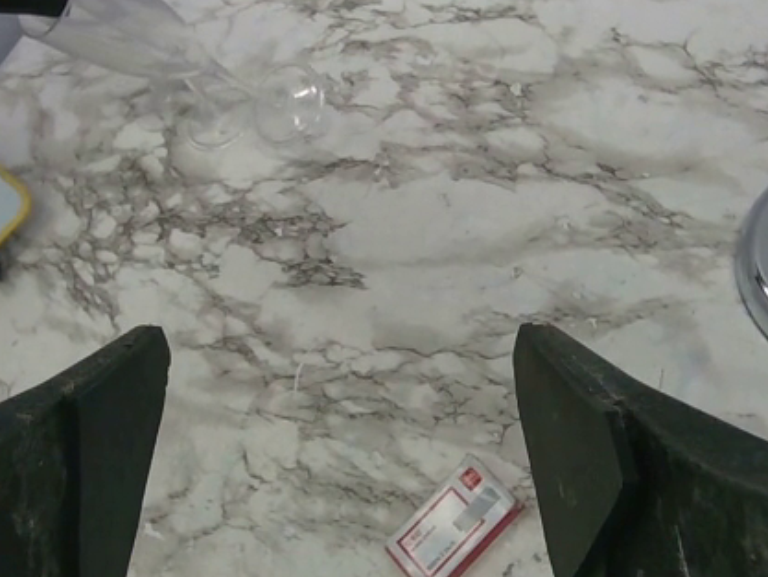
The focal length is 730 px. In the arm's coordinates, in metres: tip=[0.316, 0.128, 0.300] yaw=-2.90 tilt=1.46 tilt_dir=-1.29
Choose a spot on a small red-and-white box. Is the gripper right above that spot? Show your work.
Small red-and-white box: pixel (470, 507)
Spot straight below the gripper: (541, 561)
Offset right in the image ≈ -0.032 m
Offset up in the image ≈ 0.028 m
Image right, in the arm's axes = (cos(yaw), sin(yaw)) = (cos(-2.90), sin(-2.90)) = (-0.971, -0.239)
Image up, in the arm's axes = (-sin(yaw), cos(yaw)) = (0.239, -0.971)
Move = offset right × image right + offset up × image up = -0.032 × (-0.971, -0.239) + 0.028 × (0.239, -0.971) = (0.038, -0.020) m
New position = tip + move = (0.316, 0.128) + (0.038, -0.020) = (0.354, 0.108) m
Distance to move = √(0.038² + (-0.020)²) = 0.043 m
Lined up (within 0.02 m)? 0.043 ≥ 0.02, so no
